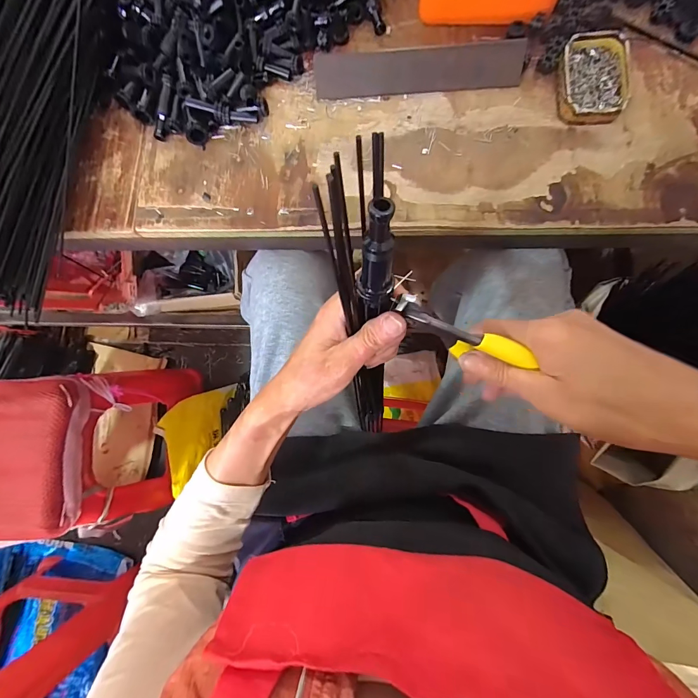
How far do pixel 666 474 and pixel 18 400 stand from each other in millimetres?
1129

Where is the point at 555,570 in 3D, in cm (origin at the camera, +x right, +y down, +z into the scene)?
(22.9, 24.5, 39.5)

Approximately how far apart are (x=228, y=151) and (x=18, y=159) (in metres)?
0.203

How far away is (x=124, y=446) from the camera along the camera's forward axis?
108.8 cm

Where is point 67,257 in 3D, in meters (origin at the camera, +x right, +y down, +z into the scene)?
(-0.805, -0.262, 1.020)

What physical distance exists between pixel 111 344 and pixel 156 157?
94.7 centimetres

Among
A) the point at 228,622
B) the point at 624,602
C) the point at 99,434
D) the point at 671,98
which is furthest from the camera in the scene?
the point at 99,434

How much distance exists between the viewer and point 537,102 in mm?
376

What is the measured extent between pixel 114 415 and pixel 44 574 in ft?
1.548

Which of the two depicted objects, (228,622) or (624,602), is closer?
(228,622)

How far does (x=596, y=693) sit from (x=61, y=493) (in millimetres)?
810

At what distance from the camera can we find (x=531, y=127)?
374 mm

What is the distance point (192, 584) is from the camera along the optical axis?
31.3cm

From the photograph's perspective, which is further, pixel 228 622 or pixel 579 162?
pixel 579 162

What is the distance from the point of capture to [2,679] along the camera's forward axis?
69.2cm

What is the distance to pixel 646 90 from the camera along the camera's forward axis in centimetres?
36.3

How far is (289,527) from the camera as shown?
417 mm

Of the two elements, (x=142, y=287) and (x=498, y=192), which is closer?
(x=498, y=192)

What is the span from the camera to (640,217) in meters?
0.347

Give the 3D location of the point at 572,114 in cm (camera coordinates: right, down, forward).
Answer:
(22.3, -23.4, 35.7)

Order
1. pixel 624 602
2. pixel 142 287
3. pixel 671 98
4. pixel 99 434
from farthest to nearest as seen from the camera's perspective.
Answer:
pixel 99 434, pixel 142 287, pixel 624 602, pixel 671 98

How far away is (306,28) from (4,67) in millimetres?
303

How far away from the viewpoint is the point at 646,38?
370 millimetres
